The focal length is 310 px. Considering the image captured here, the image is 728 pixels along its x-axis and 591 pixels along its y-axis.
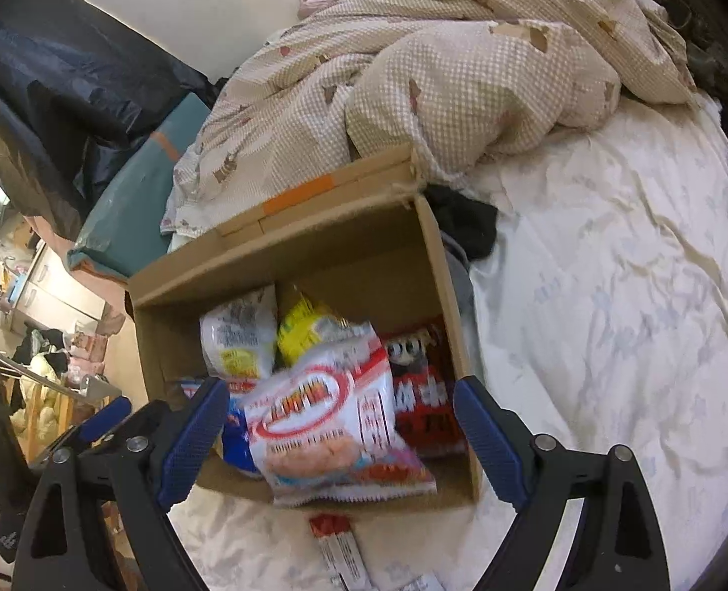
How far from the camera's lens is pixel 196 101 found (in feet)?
2.910

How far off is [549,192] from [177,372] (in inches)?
17.35

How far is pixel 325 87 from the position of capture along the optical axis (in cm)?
38.6

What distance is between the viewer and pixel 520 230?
0.272 metres

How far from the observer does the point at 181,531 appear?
271 millimetres

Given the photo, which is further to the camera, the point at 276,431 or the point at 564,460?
the point at 276,431

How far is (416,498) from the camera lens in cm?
16.2

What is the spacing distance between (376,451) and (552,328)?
17.8 cm

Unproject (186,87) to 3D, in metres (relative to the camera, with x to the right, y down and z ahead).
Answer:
(-0.681, -0.832, 0.856)

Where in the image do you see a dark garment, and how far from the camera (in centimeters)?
(463, 219), 29.3 centimeters

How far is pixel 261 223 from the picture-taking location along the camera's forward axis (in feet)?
1.219

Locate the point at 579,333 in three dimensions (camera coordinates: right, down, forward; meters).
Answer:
(0.181, 0.031, 0.211)

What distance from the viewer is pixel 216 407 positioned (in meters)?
0.090

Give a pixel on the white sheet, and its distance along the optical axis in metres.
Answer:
(603,314), 0.204 metres

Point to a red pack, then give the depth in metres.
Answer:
(423,399), 0.191 metres

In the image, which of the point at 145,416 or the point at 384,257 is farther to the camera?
the point at 384,257

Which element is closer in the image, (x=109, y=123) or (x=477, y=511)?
(x=477, y=511)

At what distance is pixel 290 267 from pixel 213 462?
22.2 centimetres

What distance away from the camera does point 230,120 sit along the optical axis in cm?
52.5

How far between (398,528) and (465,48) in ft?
1.553
